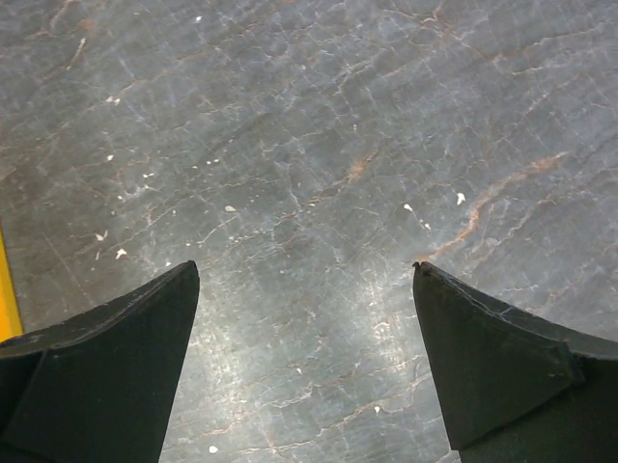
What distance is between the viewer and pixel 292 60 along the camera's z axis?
340 mm

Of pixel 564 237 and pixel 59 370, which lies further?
pixel 564 237

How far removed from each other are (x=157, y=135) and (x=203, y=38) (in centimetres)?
9.8

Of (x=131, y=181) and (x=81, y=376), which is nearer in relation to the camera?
(x=81, y=376)

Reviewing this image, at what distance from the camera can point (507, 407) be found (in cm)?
8.0

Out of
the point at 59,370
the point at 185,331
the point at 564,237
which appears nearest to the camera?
the point at 59,370

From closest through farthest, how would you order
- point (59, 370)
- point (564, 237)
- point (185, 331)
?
point (59, 370)
point (185, 331)
point (564, 237)

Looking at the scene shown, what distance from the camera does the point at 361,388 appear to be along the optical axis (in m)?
0.342

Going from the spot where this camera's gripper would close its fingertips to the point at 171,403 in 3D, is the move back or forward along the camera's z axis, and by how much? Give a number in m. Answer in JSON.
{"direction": "back", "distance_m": 0.028}

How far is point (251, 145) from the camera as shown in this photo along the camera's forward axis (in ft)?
1.124

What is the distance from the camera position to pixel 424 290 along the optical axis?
0.448ft

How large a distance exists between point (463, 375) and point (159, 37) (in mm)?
373

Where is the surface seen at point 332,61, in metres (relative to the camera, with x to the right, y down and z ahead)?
(0.021, -0.155, 0.338)

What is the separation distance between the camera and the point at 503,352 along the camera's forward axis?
0.082m

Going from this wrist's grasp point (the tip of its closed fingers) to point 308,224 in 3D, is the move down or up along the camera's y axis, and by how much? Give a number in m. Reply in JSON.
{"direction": "up", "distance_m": 0.024}

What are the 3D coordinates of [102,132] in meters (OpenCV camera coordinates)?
(-0.192, -0.093, 0.348)

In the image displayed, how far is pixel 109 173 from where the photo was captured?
0.349 meters

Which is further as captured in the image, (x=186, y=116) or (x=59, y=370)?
(x=186, y=116)

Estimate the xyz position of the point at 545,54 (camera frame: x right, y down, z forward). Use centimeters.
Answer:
(20.9, -15.8, 33.1)

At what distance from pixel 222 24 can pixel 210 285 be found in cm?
23.9

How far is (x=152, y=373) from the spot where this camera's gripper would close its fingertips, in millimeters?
65

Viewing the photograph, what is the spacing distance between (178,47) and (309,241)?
0.707 feet

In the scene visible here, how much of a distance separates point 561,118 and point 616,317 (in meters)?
0.184

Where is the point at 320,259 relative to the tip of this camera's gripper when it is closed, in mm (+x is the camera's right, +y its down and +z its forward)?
(12, 8, 193)

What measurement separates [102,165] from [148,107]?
2.70 inches

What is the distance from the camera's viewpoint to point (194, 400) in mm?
349

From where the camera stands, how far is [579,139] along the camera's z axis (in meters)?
0.331
